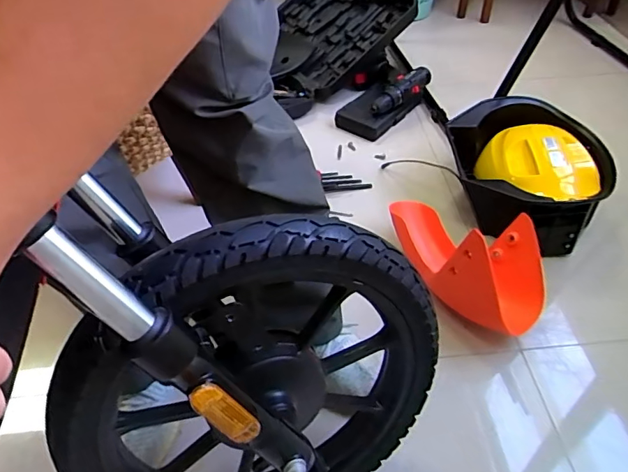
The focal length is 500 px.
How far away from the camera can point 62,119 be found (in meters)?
0.161

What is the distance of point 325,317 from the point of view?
472 mm

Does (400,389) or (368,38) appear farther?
(368,38)

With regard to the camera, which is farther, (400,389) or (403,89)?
(403,89)

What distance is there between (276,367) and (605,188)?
59.6 cm

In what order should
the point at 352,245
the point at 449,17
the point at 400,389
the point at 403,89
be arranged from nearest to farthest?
the point at 352,245
the point at 400,389
the point at 403,89
the point at 449,17

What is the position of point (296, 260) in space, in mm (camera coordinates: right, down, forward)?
(-15, 21, 427)

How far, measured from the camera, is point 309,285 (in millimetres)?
643

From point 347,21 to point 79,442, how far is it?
1.206 metres

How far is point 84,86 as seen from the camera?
0.520 ft

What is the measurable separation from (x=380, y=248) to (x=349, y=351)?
5.69 inches

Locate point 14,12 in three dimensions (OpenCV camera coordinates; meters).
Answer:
(-0.087, -0.065, 0.145)

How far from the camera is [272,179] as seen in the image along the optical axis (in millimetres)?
630

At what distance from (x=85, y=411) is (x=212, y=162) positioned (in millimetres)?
301

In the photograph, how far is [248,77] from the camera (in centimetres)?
53.6

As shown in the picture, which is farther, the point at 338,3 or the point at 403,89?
the point at 338,3

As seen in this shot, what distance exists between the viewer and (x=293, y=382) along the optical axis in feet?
1.625

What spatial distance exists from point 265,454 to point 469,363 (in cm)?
45.3

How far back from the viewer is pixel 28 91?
0.153 metres

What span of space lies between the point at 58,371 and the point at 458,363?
59.6 centimetres

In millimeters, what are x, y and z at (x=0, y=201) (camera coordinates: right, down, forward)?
(-104, -11, 166)

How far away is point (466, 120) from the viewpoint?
95.7 cm

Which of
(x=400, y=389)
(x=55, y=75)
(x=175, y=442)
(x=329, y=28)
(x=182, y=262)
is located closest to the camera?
(x=55, y=75)
